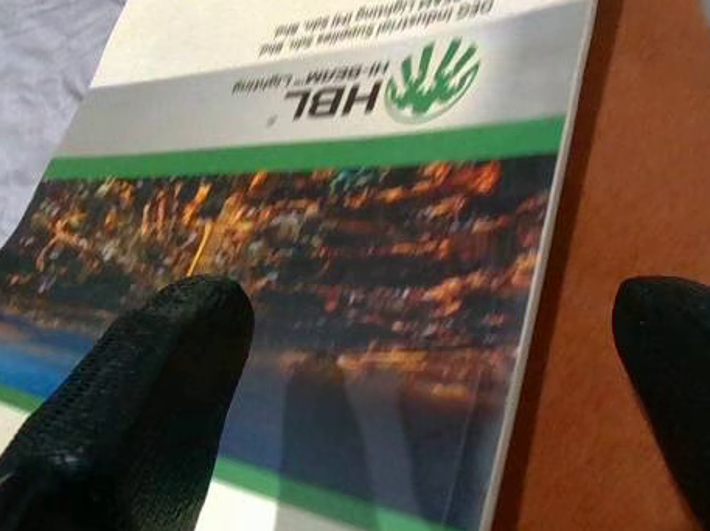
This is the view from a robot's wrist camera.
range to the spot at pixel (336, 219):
0.15 meters
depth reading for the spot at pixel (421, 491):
0.11 meters
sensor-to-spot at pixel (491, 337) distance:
0.12 meters
